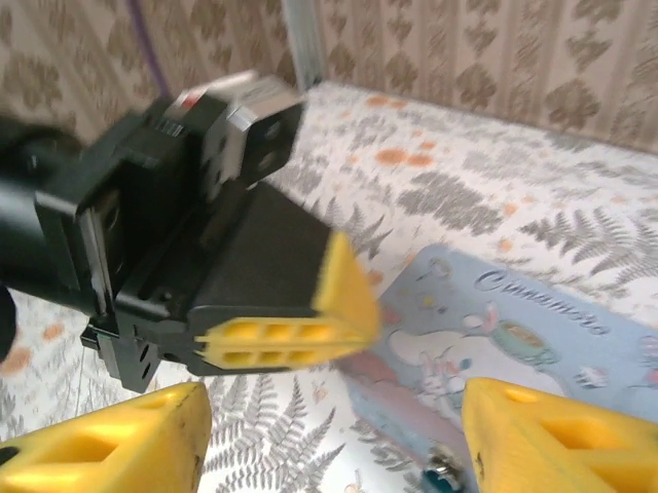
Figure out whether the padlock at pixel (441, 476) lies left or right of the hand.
right
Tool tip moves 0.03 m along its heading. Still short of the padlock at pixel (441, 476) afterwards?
yep
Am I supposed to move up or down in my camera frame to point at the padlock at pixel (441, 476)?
down
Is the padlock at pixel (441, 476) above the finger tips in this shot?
nope
